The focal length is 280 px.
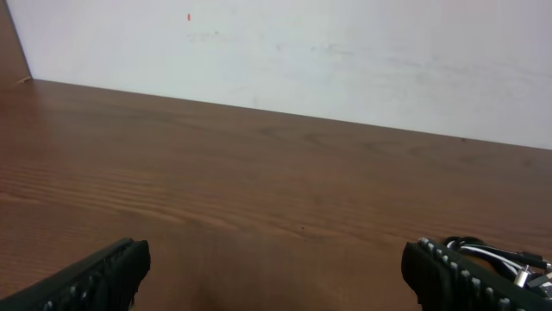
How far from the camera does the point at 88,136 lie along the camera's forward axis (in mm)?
435

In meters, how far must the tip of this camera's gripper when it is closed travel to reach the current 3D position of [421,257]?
0.05

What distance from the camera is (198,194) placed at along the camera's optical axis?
1.169 ft

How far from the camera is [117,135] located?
448 millimetres

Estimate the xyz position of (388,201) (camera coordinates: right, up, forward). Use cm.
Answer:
(15.6, -6.4, 39.4)

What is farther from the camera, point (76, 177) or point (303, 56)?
point (303, 56)

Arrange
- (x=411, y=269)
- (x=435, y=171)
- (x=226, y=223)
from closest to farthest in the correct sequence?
(x=411, y=269)
(x=226, y=223)
(x=435, y=171)

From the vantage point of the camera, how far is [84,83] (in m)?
0.59

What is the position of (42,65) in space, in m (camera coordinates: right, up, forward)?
(-0.492, 0.189, 0.579)

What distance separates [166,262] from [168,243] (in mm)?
23

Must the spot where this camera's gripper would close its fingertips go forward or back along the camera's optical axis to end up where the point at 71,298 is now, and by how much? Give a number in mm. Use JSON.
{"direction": "back", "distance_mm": 30}

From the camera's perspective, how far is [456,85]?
56.3 centimetres

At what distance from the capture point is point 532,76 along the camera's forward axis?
1.798 ft

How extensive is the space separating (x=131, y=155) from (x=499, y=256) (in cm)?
48.4

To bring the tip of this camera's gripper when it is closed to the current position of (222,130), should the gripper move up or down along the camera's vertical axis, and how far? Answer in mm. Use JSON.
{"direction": "up", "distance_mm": 81}

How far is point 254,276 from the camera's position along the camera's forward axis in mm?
269

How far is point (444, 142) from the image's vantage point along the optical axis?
23.22 inches

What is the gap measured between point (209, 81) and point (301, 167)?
0.939 ft

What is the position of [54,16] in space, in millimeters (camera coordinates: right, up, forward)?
(-429, 267, 533)

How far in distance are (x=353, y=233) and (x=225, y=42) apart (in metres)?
0.42

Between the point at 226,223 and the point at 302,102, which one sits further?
the point at 302,102

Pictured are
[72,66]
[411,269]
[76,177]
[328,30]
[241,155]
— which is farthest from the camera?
[72,66]

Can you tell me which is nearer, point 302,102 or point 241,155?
point 241,155

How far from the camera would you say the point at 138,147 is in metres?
0.43

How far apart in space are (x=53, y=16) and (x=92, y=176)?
0.39 meters

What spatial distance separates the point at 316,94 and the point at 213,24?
0.24m

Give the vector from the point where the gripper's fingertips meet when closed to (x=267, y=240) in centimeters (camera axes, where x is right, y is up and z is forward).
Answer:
(-1.0, -5.9, 21.3)
